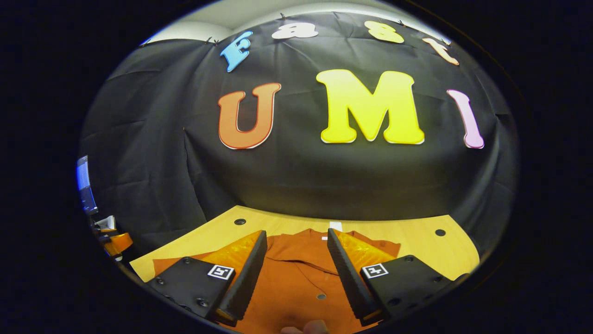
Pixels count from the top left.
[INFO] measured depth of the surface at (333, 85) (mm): 433
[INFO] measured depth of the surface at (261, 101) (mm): 514
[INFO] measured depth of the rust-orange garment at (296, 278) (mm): 291
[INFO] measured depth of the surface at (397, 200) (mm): 470
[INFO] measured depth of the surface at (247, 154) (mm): 578
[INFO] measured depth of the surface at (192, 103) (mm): 595
